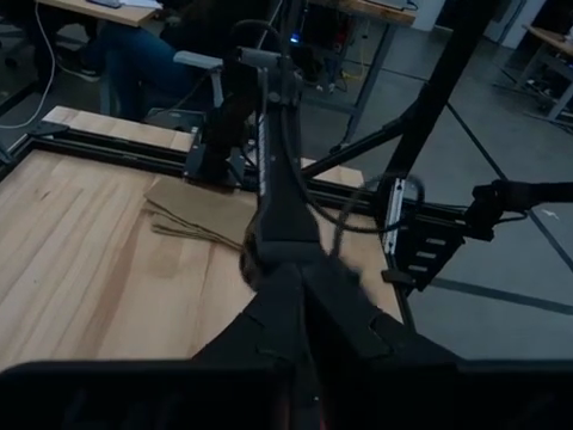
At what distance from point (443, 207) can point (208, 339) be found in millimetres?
665

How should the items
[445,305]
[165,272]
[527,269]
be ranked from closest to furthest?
[165,272]
[445,305]
[527,269]

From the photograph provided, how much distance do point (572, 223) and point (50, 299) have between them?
148.93 inches

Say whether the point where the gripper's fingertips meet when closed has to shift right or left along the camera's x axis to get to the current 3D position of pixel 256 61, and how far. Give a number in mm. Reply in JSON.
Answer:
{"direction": "left", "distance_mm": 40}

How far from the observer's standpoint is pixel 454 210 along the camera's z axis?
937 mm

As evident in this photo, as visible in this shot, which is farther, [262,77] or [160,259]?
[160,259]

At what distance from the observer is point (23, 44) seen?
2.847 metres

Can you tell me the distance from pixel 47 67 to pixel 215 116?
2.146 meters

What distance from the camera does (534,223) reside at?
10.048 ft

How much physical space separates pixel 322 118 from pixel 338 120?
0.152 metres

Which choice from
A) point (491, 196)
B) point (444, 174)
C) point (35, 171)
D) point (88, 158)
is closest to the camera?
point (35, 171)

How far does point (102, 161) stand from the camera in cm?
77.4

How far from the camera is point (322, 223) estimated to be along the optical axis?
811 mm

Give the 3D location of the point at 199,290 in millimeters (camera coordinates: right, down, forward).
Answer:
(-135, 118, 593)

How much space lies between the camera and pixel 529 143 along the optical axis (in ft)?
14.632

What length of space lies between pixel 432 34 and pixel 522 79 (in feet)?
4.720

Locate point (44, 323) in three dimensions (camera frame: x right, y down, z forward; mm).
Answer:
(-317, 142, 484)

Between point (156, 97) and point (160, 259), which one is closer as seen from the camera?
point (160, 259)

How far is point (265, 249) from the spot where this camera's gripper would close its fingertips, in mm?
232

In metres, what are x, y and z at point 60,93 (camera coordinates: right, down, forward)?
(-1.446, -0.774, 2.382)

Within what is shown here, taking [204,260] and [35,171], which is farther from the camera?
[35,171]

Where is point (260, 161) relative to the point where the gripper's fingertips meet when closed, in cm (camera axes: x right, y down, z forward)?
(-3.0, -7.4, 28.1)

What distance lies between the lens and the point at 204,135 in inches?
28.91

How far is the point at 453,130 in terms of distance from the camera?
414.4 centimetres

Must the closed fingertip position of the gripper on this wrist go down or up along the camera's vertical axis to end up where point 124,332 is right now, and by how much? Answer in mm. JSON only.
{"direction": "down", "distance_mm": 138}

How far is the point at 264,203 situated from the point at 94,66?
206.3 centimetres

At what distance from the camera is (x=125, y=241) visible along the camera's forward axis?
628 millimetres
